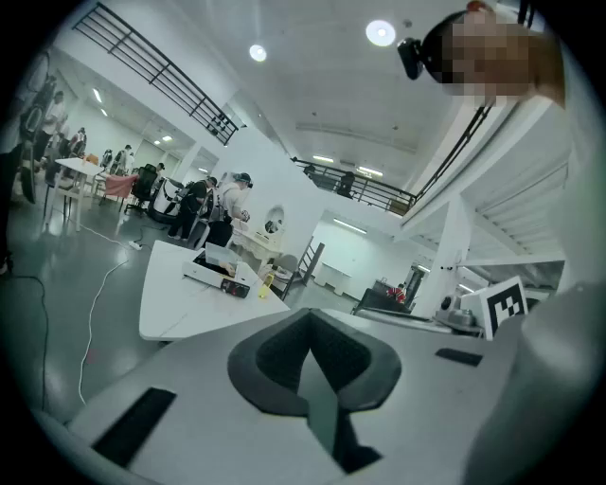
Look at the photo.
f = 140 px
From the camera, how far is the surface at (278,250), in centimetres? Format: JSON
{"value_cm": 258.6}
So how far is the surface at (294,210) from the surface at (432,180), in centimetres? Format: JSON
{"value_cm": 314.6}
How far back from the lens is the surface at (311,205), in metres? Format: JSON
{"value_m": 2.685}
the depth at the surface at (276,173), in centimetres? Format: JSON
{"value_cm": 298.6}
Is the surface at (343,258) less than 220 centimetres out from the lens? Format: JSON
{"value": false}
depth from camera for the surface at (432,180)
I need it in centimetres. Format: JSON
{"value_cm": 242.7}
